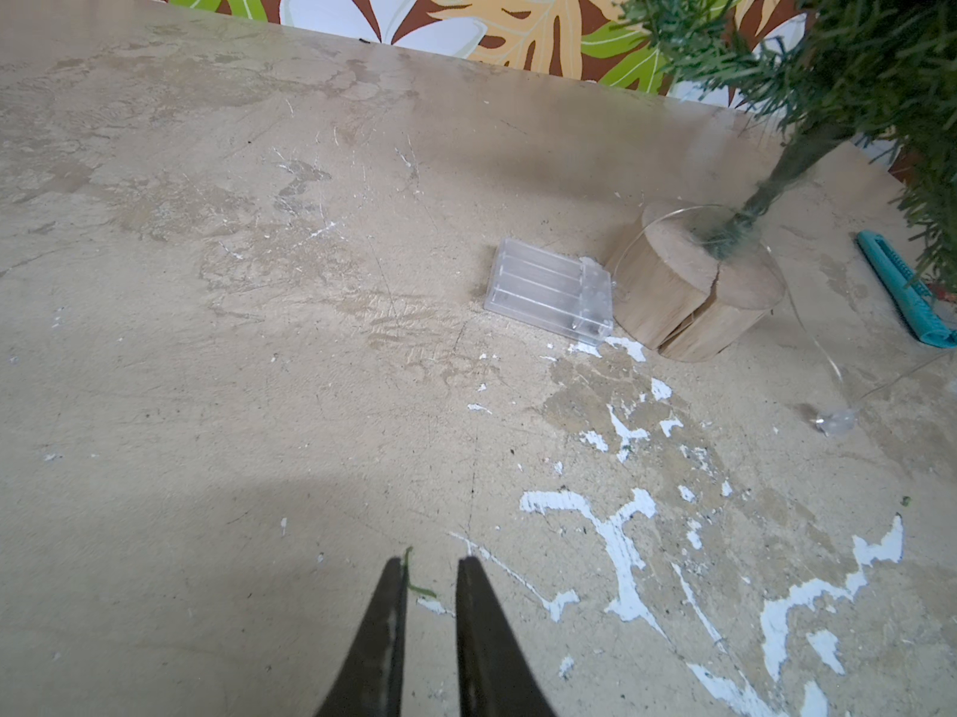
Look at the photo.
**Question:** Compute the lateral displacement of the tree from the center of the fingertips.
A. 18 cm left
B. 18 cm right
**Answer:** B

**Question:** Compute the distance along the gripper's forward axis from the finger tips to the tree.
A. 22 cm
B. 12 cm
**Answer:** B

